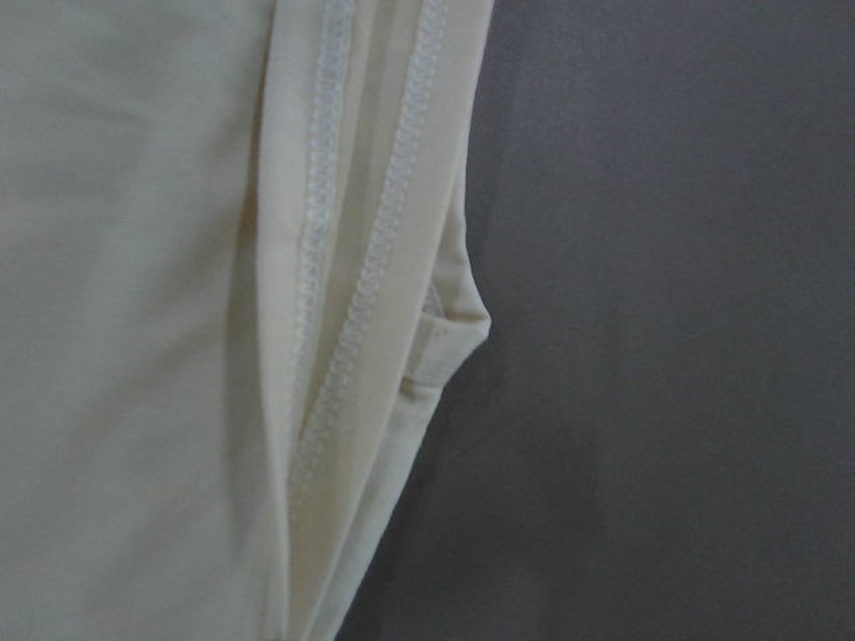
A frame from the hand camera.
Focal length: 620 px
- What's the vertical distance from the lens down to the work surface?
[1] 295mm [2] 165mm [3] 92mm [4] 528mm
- [2]
